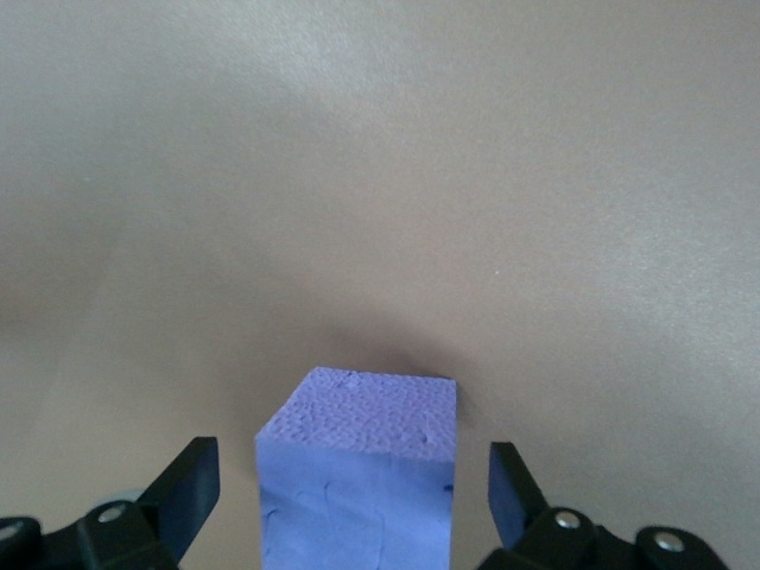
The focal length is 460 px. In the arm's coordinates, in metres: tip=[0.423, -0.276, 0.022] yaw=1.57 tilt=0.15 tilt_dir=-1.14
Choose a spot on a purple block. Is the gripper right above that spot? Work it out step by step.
Purple block: pixel (360, 474)
Where the gripper would land: (354, 464)
Gap right in the image ~ 0.009 m
Gap up in the image ~ 0.017 m (as if seen from straight overhead; perspective puts the point's pixel below the landing spot)
Image right, in the arm's axes = (cos(yaw), sin(yaw)) = (cos(1.57), sin(1.57)) = (0.001, 1.000)
Image up, in the arm's axes = (-sin(yaw), cos(yaw)) = (-1.000, 0.001)
Move = gap right * image right + gap up * image up = 0.009 * (0.001, 1.000) + 0.017 * (-1.000, 0.001) = (-0.017, 0.009) m
Goal = tip + move = (0.423, -0.276) + (-0.017, 0.009) = (0.406, -0.267) m
Distance to move = sqrt((-0.017)**2 + 0.009**2) = 0.019 m
Lined up (within 0.02 m)? 0.019 < 0.02, so yes
